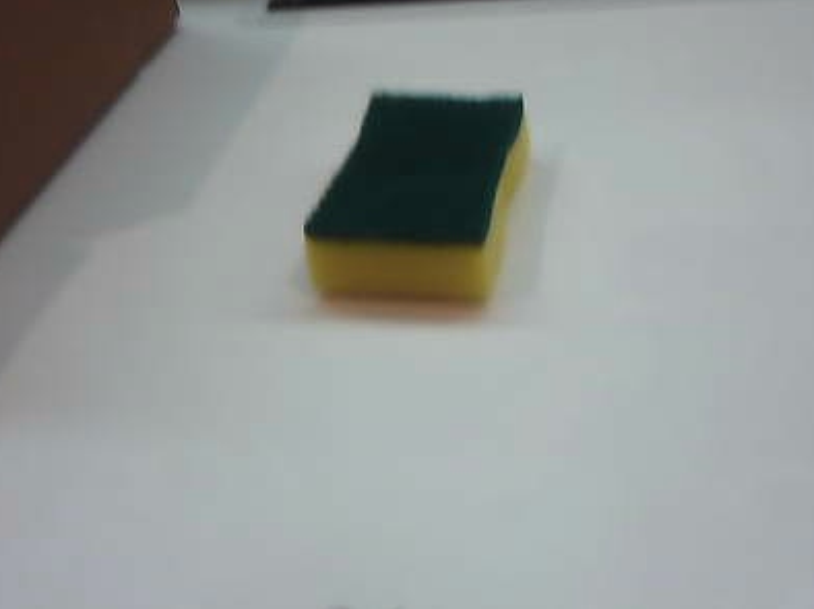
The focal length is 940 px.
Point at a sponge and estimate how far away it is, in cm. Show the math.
Pixel: (410, 221)
Edges: (329, 188), (511, 199)
Span in the image = sqrt((511 - 329)**2 + (199 - 188)**2) = 182 px
True span ~ 7.1 cm
Distance = focal length * true span / span in the image = 940 * 7.1 / 182 = 36.7 cm
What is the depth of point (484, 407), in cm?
31.0
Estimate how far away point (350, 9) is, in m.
0.569
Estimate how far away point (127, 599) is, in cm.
26.9
